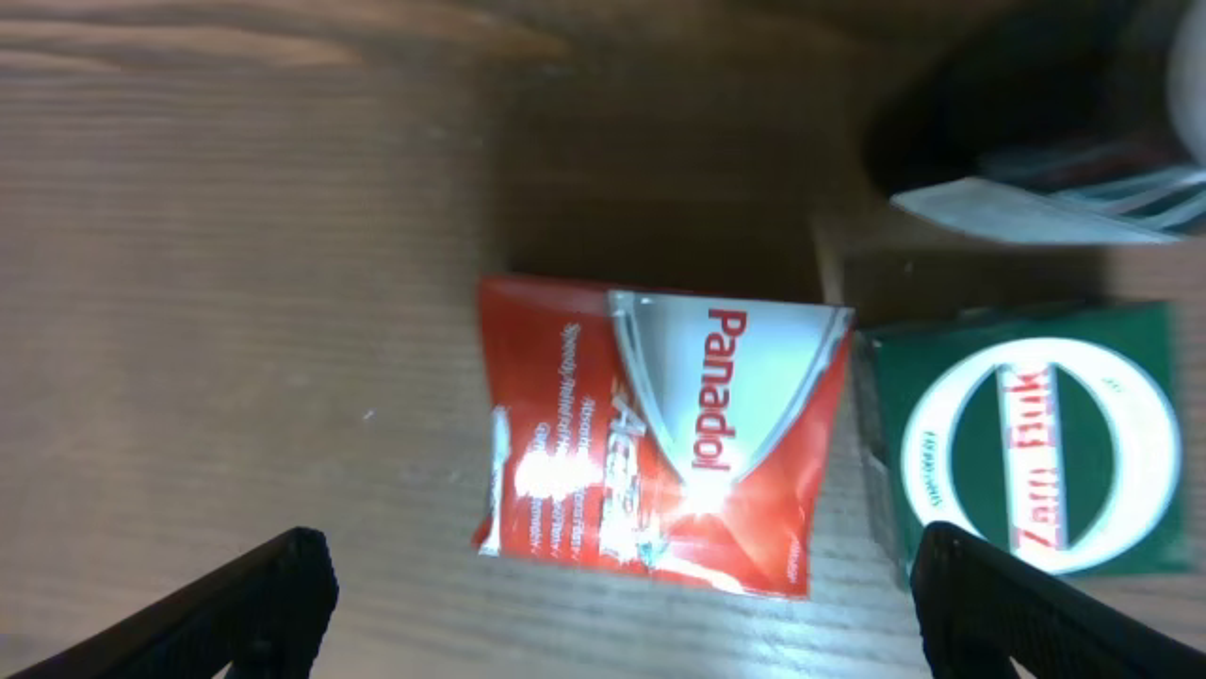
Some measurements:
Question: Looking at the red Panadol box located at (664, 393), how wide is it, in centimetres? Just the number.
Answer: 7.7

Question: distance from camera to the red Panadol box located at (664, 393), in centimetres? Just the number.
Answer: 13.8

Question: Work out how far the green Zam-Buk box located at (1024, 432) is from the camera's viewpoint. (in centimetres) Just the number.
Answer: 13.6

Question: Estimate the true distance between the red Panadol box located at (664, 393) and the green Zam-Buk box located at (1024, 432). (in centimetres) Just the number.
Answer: 8.1

